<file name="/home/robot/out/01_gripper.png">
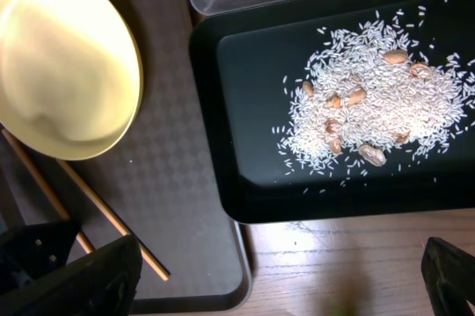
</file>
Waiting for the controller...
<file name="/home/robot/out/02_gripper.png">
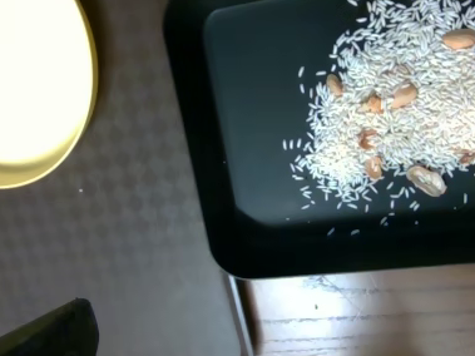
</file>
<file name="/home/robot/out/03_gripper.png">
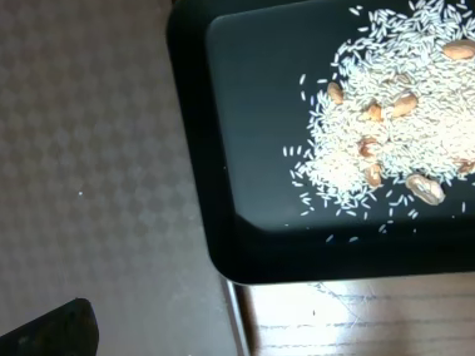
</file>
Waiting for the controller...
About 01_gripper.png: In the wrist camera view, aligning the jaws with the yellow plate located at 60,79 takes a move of 9.2 inches left and 0.8 inches up.
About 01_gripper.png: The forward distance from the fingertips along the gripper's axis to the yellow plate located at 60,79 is 9.3 inches.
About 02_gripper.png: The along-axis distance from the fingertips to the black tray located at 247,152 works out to 8.0 inches.
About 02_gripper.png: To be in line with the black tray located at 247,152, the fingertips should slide 1.3 inches left.
